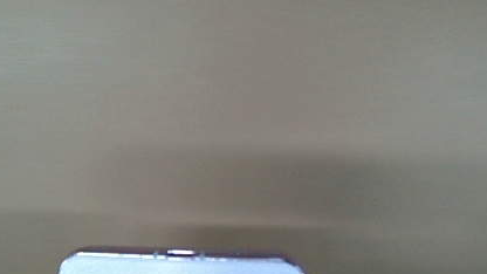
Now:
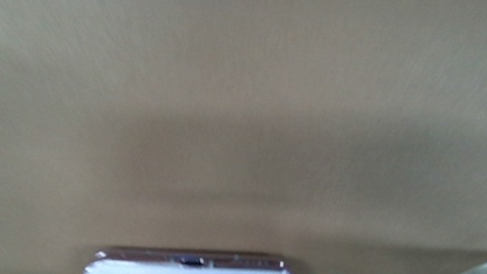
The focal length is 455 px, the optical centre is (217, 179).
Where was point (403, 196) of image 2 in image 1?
out of view
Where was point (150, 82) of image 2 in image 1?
out of view
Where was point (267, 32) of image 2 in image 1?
out of view
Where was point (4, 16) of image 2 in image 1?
[460, 49]
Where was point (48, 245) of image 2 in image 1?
[478, 203]
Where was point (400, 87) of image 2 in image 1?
out of view
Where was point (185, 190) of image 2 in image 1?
out of view
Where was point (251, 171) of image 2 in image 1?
out of view
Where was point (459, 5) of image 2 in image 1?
out of view
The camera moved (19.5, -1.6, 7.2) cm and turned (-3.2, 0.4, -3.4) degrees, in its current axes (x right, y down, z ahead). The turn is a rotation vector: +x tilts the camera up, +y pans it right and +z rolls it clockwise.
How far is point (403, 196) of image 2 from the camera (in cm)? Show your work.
Match in image 1: out of view, so can't triangulate
Depth ≈ 16.7 cm
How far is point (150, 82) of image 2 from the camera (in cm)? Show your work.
Match in image 1: out of view, so can't triangulate
Depth ≈ 15.5 cm
